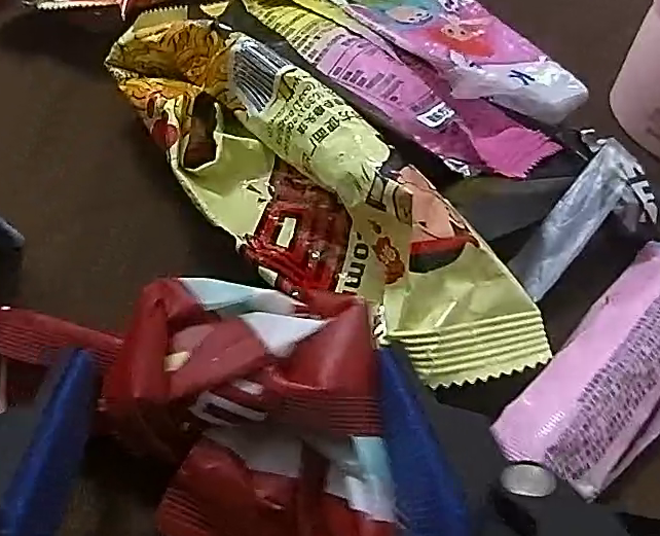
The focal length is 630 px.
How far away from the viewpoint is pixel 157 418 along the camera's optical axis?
0.11 m

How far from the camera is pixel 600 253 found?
176 mm

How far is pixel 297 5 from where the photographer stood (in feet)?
0.61

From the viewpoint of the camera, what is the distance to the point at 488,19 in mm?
223

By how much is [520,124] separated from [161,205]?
108mm

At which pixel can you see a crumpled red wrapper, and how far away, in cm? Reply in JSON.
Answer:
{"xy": [263, 435], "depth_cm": 11.2}

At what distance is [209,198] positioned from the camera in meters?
0.16

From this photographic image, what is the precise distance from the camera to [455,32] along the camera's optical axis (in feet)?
0.71

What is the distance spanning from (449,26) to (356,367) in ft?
0.50

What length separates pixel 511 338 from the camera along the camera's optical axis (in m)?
0.14

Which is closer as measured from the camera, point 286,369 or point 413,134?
point 286,369

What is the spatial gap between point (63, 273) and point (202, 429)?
2.69 inches

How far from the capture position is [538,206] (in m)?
0.17

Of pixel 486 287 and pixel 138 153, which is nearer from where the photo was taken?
pixel 486 287

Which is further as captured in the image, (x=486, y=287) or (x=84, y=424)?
(x=486, y=287)

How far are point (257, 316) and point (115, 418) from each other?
0.108 feet

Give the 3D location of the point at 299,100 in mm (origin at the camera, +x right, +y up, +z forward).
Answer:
(-7, 42, 155)

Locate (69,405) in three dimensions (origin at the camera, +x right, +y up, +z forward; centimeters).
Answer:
(-4.2, -2.3, 9.6)
